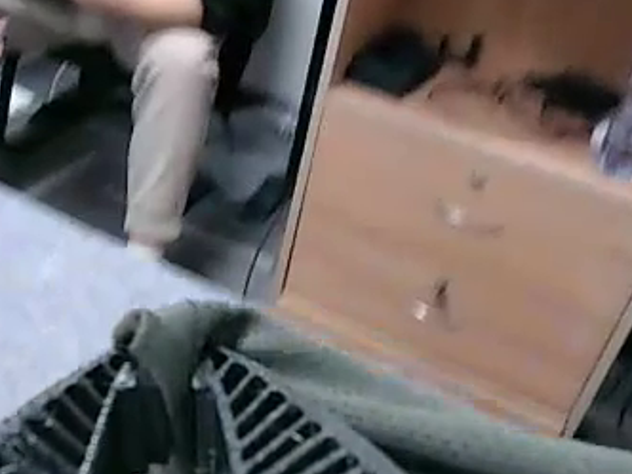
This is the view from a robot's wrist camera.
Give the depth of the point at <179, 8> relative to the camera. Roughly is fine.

The estimated depth of the point at <179, 8> from the camera is 1.3 meters.

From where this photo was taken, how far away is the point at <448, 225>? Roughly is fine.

The depth of the point at <448, 225> is 1.3 meters.

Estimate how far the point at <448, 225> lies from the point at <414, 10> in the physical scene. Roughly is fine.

Taking depth into account, the point at <414, 10> and the point at <448, 225> are 0.3 meters apart.

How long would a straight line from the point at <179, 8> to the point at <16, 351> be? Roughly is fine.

The estimated distance from the point at <16, 351> to the point at <179, 8> is 0.8 meters.

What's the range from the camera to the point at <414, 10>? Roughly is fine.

From where the picture was taken, the point at <414, 10> is about 1.4 meters away.

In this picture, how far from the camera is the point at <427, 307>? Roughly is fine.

The camera sees the point at <427, 307> at a depth of 1.4 meters.

